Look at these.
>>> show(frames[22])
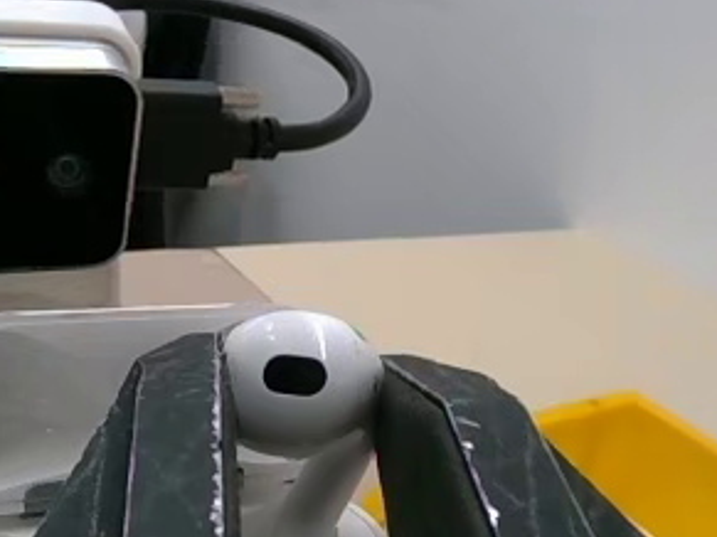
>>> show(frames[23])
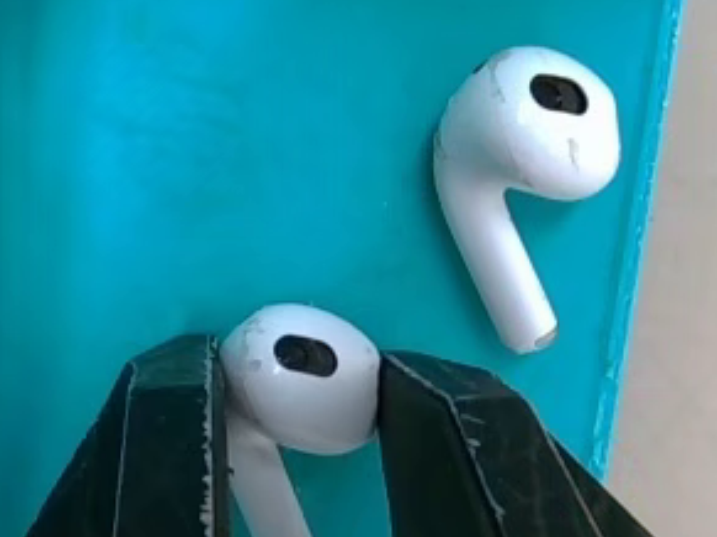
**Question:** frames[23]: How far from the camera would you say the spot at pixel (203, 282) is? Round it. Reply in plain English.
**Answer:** 0.11 m, roughly.

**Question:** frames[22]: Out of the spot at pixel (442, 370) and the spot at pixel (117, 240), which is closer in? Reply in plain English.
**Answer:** The nearer one is the spot at pixel (442, 370).

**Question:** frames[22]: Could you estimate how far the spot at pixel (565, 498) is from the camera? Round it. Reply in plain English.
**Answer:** Around 0.07 m.

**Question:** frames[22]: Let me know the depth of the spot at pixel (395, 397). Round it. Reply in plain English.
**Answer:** Around 0.09 m.

